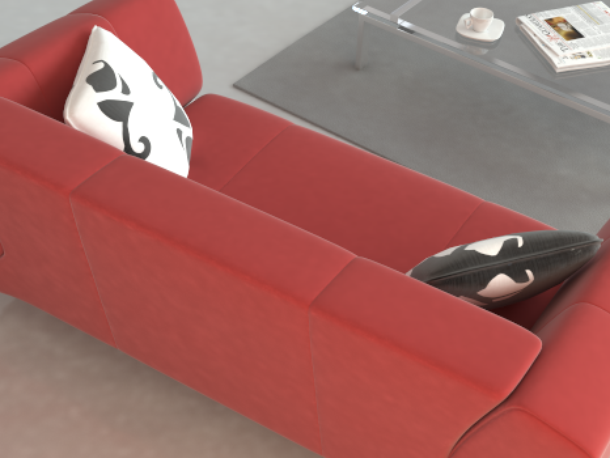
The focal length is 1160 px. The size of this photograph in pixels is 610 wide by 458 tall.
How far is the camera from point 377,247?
2.87 m

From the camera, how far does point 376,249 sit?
287 centimetres

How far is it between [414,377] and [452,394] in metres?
0.08

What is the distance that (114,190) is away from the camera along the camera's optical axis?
2.45 m

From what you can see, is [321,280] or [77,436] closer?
[321,280]

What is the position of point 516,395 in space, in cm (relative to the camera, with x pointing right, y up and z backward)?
(38, -30, -208)

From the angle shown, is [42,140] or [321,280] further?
[42,140]

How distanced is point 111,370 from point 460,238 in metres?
0.97

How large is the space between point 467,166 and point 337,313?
1671mm

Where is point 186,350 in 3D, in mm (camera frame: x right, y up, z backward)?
(-268, -274, -2646)

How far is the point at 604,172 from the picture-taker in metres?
3.77

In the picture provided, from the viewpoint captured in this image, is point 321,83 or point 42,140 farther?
point 321,83

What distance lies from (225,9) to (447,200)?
5.87 ft

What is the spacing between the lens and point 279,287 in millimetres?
2249

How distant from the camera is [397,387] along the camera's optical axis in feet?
7.31

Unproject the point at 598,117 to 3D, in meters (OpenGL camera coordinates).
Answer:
(0.93, 0.35, -3.63)

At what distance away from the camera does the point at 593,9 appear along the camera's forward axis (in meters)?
3.94

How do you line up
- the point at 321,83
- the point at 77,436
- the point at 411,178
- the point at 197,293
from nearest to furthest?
the point at 197,293 → the point at 77,436 → the point at 411,178 → the point at 321,83

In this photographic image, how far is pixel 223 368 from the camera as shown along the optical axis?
103 inches

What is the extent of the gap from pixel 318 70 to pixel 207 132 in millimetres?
1053

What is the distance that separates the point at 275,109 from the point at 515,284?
1.74 metres

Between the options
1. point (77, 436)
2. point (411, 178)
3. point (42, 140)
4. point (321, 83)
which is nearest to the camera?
point (42, 140)

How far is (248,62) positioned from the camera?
4.19 meters
